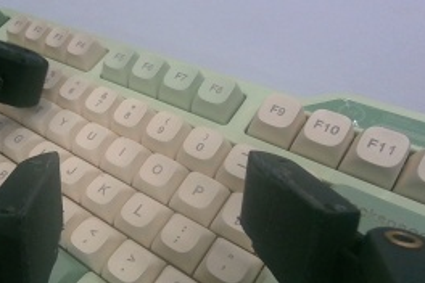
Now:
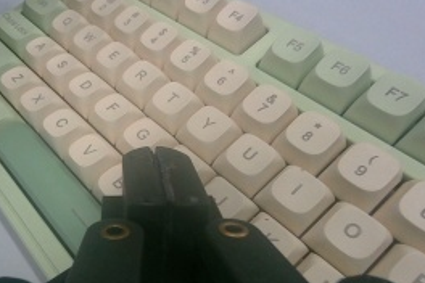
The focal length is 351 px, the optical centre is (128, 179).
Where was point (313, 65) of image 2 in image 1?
[130, 68]
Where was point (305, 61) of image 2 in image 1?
[125, 67]
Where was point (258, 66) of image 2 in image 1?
[102, 76]
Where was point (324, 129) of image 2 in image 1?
[137, 108]
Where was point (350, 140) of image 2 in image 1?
[159, 113]
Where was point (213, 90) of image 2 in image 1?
[66, 98]
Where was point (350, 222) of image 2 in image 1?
[155, 164]
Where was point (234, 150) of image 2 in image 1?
[81, 135]
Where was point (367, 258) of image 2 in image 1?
[166, 184]
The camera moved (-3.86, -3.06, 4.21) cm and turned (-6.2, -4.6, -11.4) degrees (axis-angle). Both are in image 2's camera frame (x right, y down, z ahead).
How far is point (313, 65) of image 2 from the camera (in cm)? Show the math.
Match in image 1: (130, 68)
Lens distortion: small
Without the rotation = (130, 68) rotated by (6.2, 4.6, 11.4) degrees = (186, 30)
Shift in x = 186 − 313 = -127 px
Pixels from centre = 186 − 128 = 58 px
Depth = (focal length × move right − pixels from centre × move ahead) ÷ shift = (351 × (-3.86) − 58 × 4.21) ÷ (-127) = (-1354.86 − 244.18) ÷ (-127) = -1599.04 ÷ (-127) = 12.6 cm
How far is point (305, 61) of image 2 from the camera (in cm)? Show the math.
Match in image 1: (125, 67)
Lens distortion: small
Without the rotation = (125, 67) rotated by (6.2, 4.6, 11.4) degrees = (181, 28)
Shift in x = 181 − 305 = -124 px
Pixels from centre = 181 − 128 = 53 px
Depth = (focal length × move right − pixels from centre × move ahead) ÷ shift = (351 × (-3.86) − 53 × 4.21) ÷ (-124) = (-1354.86 − 223.13) ÷ (-124) = -1577.99 ÷ (-124) = 12.7 cm
